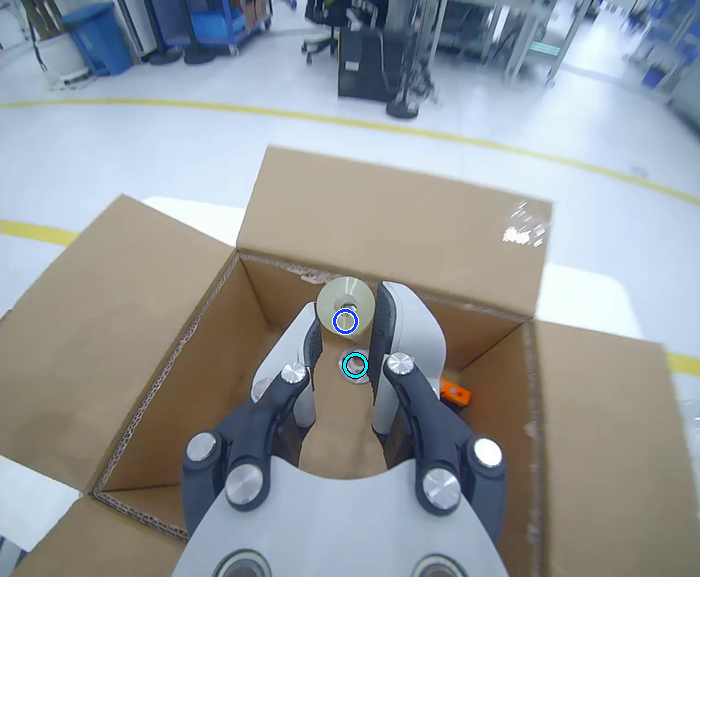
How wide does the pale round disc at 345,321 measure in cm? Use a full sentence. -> Side to side, the width of the pale round disc at 345,321 is about 2.7 cm.
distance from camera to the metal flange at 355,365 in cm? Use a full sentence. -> From where the picture was taken, the metal flange at 355,365 is about 36.4 cm away.
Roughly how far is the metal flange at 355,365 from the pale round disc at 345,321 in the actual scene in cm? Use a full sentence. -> distance from the metal flange at 355,365 to the pale round disc at 345,321 is roughly 26.1 cm
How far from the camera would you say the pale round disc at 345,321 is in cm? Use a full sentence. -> The pale round disc at 345,321 lies at roughly 12.1 cm from the camera.
